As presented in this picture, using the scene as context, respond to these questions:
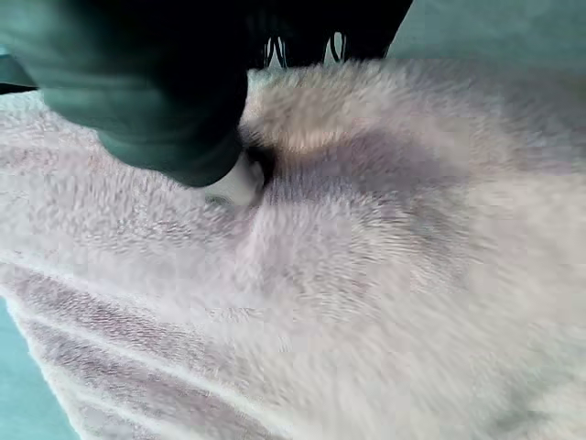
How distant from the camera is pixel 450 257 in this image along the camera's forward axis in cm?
9.1

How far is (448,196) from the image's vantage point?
0.296 feet

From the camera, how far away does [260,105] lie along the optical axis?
94mm

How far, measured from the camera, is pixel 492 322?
0.311ft

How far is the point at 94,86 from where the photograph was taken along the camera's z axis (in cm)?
4.8

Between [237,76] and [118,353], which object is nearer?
[237,76]

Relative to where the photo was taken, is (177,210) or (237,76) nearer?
(237,76)

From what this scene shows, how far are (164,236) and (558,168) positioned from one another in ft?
0.430

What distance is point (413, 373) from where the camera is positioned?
9.6 centimetres

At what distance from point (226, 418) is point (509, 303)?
0.110 meters

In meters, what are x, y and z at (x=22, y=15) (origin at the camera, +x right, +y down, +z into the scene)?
(-0.034, -0.029, 0.037)

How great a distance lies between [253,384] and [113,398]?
0.221 ft

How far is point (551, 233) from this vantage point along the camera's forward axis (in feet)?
0.303

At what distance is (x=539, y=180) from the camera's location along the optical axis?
0.302 ft

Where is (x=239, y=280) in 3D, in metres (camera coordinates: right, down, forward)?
(-0.014, 0.016, 0.099)

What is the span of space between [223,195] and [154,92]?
38 millimetres

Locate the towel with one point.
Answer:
(366, 276)

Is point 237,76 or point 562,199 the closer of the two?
point 237,76
